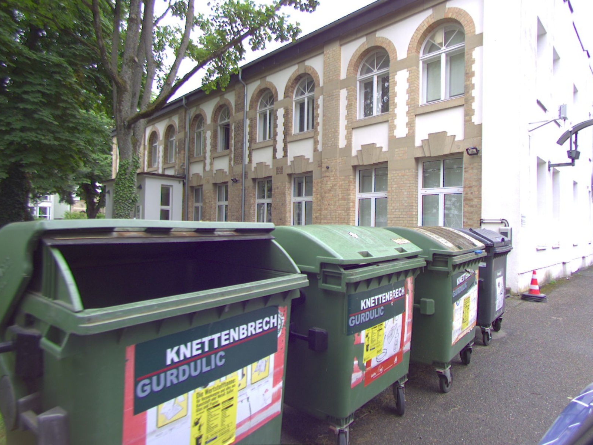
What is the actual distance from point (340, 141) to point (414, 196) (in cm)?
312

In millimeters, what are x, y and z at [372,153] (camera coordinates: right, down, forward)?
(2253, -1984, 10969)

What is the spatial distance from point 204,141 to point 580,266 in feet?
54.1

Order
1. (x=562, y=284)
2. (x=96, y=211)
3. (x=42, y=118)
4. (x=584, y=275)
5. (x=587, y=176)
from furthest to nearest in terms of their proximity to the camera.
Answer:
(x=587, y=176), (x=584, y=275), (x=42, y=118), (x=562, y=284), (x=96, y=211)

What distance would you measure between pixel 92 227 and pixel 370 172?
11147mm

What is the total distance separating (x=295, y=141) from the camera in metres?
13.4

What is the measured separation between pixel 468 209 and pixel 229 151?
10285 millimetres

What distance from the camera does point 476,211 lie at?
9002 mm

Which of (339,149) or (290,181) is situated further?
(290,181)

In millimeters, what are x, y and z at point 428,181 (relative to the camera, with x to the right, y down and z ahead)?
(3767, -1115, 10604)

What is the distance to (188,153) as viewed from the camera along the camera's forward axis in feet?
61.0

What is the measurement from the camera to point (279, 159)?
13916 millimetres

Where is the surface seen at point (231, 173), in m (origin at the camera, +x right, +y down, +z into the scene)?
(-2.85, -2.05, 16.00)

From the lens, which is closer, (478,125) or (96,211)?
(96,211)

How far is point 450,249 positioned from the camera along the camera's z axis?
3124 millimetres

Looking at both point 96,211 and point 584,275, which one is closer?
point 96,211

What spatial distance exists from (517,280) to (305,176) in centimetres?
744

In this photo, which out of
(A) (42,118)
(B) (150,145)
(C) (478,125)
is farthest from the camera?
(B) (150,145)

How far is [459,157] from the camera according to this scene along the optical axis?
991 cm

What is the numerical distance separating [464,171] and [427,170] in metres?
0.98

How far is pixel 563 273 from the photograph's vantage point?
38.6ft

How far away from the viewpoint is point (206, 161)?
17.4 meters

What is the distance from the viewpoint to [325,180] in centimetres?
1214
